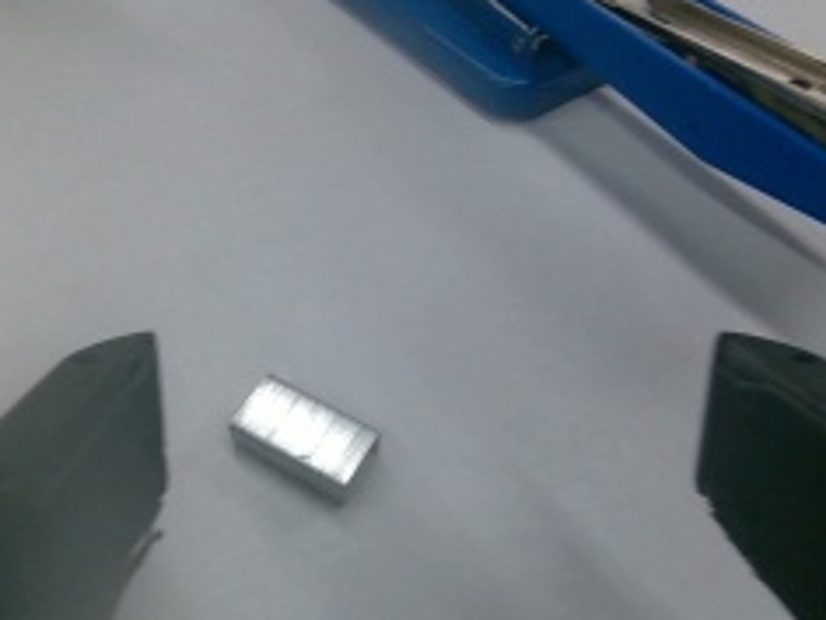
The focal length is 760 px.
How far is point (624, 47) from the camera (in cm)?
16.3
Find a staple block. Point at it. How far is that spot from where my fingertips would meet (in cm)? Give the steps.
Where the fingertips would meet: at (426, 372), depth: about 11.2 cm
Staple block: at (306, 436), depth: about 13.6 cm
Forward = object depth - fingertip depth = 13.6 - 11.2 = 2.4 cm
Right of the fingertips: about -2.0 cm
Down from the fingertips: about 1.3 cm
Total distance = sqrt(forward^2 + right^2 + down^2) = sqrt(2.4^2 + (-2.0)^2 + 1.3^2) = 3.4 cm
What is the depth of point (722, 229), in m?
0.17
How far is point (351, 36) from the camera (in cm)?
21.3
